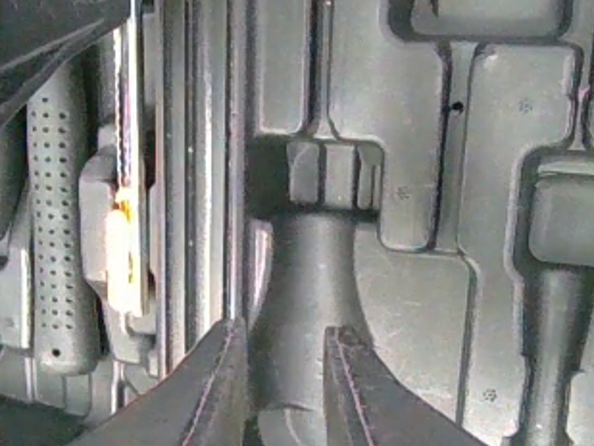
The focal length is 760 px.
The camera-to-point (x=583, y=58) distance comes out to 174 millimetres.
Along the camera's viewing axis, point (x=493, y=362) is 189 millimetres out.
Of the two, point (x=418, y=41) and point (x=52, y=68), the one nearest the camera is point (x=52, y=68).
